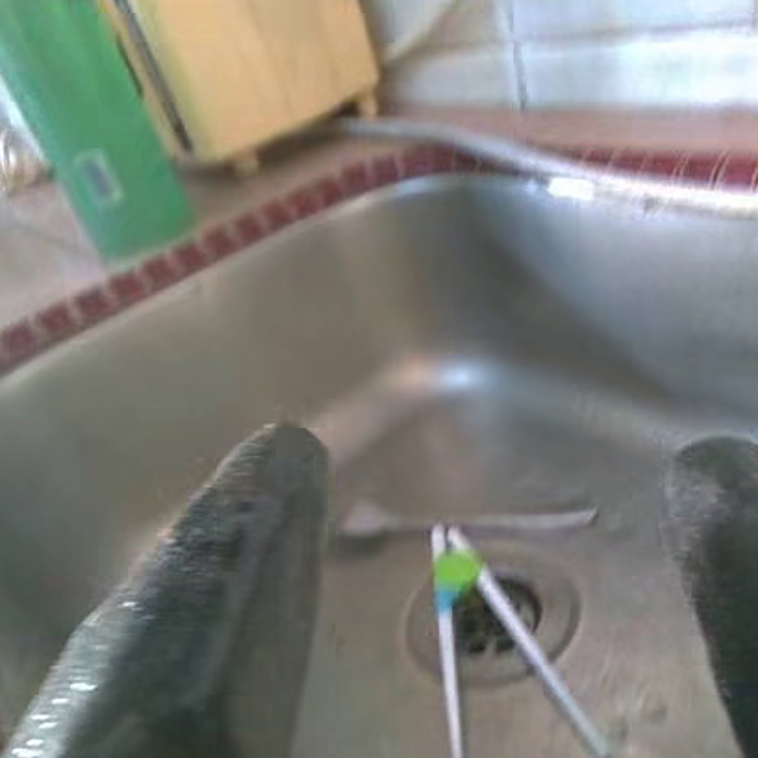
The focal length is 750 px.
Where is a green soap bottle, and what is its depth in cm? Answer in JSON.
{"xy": [43, 30], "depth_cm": 36.2}
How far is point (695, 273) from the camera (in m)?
0.34
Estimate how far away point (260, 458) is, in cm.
8.7
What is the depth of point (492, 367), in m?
0.48
